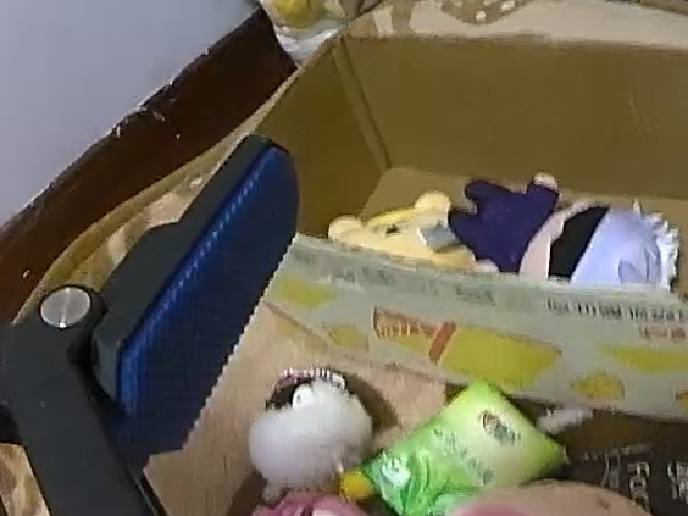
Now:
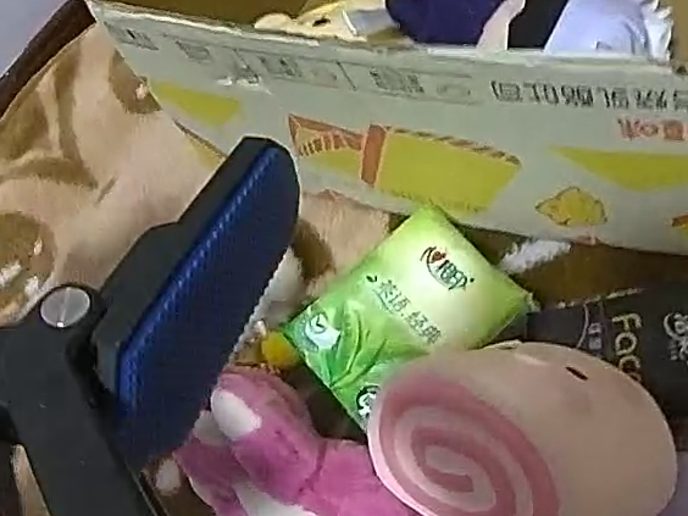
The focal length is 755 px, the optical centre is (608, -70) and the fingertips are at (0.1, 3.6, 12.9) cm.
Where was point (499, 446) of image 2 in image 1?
out of view
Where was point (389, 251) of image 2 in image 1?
[452, 414]
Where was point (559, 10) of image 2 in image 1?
[590, 235]
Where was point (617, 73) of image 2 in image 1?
[641, 300]
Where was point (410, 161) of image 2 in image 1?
[473, 347]
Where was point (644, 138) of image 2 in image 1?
[656, 339]
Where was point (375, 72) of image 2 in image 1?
[459, 289]
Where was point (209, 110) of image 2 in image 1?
[305, 296]
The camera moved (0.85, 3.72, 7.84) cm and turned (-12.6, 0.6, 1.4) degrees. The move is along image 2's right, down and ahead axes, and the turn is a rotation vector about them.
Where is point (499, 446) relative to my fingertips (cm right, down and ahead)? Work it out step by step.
Same point in image 1: out of view, so can't triangulate
Depth: about 15.3 cm
Right of the camera: about -2.7 cm
Down from the camera: about 12.7 cm
Offset = (right, down, depth) - fingertips = (-2.7, 12.7, 15.3) - (0.1, 3.6, 12.9) = (-2.8, 9.1, 2.4) cm
If I closed now, would that point be between the fingertips? no
